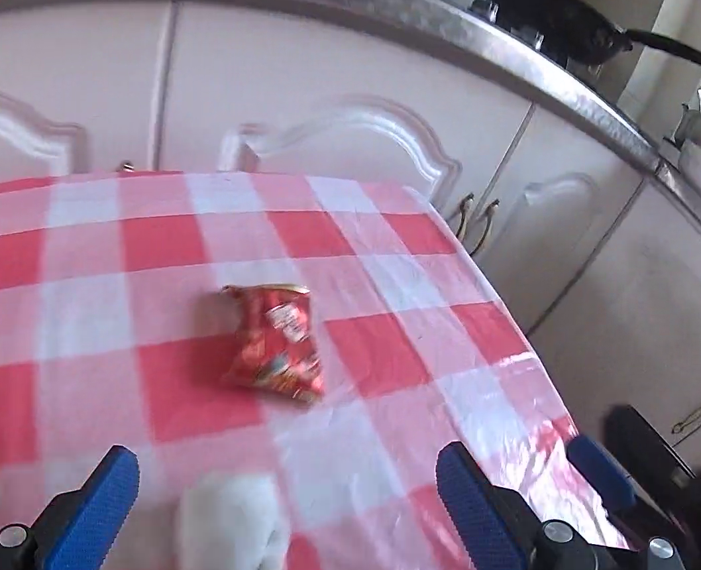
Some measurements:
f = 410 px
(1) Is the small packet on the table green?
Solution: No, it's mostly red.
(2) For this image, determine the depth of the spot at (18, 175). Answer in a sentence.
Solution: It's roughly 0.270 m from the lens.
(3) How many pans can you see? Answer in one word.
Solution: One
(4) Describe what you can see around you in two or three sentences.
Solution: I see a table with a checked cloth in a kitchen, with a small shiny packet and a blurry white object on it. My blue-padded gripper fingers are at the bottom of the view. Behind the table are pale cabinets under a countertop, with a dark pan at the top right.
(5) The cabinets at (327, 99) farther than the spot at (197, 309) by? Tell me briefly.
Solution: 0.139 m, approximately.
(6) How far do you reckon the spot at (527, 148) is from the cabinets at (327, 99)? Tell me briefly.
Solution: approx 0.291 m
